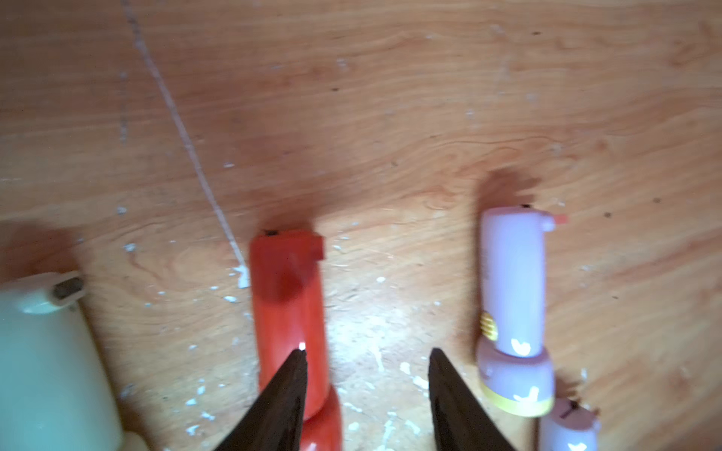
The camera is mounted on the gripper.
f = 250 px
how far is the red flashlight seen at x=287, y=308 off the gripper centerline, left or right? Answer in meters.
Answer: Left 0.038 meters
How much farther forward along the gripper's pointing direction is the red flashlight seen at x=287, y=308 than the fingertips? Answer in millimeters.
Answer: Approximately 30 millimeters
